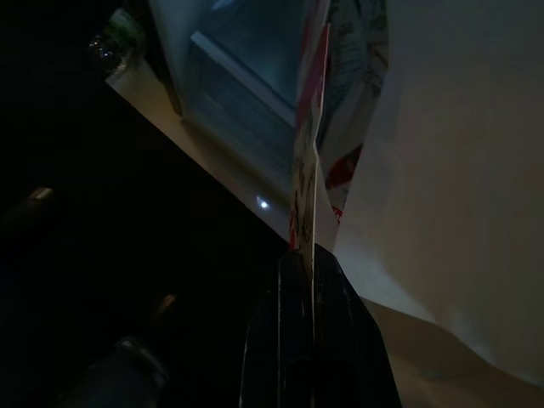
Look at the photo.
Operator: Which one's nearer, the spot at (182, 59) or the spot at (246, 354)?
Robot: spot at (246, 354)
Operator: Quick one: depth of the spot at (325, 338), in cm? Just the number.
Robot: 7.0
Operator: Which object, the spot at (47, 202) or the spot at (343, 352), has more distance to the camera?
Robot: spot at (47, 202)
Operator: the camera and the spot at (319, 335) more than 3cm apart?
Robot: Yep
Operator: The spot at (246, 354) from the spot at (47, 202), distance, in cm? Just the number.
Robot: 65.0
